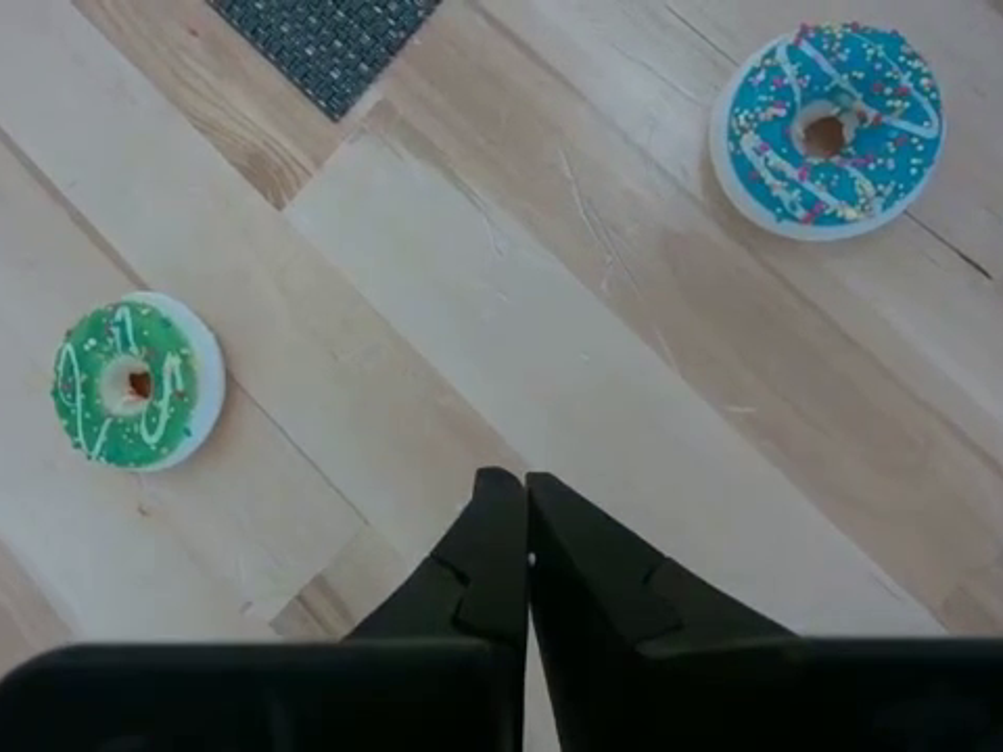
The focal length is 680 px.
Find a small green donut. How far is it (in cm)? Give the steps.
Pixel: (136, 389)
Edges: (101, 307), (179, 462)
Span in the image = √((179 − 101)² + (462 − 307)²) = 174 px
Physical span ≈ 4.7 cm
Depth = focal length × physical span ÷ span in the image = 680 × 4.7 ÷ 174 = 18.4 cm
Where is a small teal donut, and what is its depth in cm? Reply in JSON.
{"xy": [843, 72], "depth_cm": 14.8}
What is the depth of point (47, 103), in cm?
20.6
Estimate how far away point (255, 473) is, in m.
0.194
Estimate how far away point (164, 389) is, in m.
0.180
